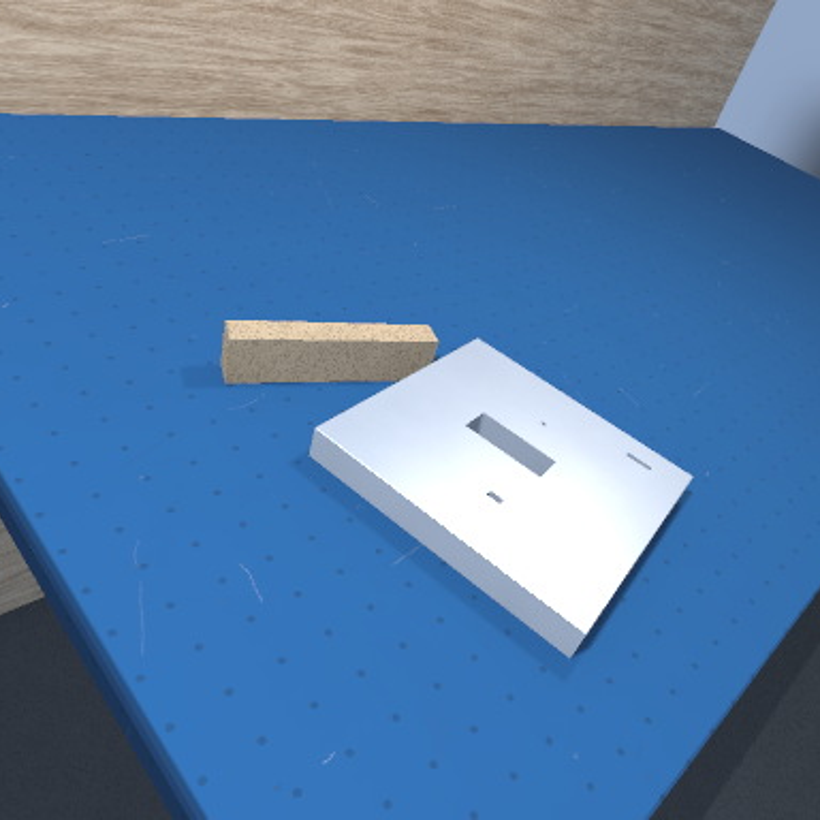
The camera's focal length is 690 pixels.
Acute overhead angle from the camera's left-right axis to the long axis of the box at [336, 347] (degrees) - 19 degrees
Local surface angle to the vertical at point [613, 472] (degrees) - 90 degrees
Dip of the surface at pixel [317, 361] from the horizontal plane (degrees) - 90 degrees
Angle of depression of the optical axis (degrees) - 38 degrees
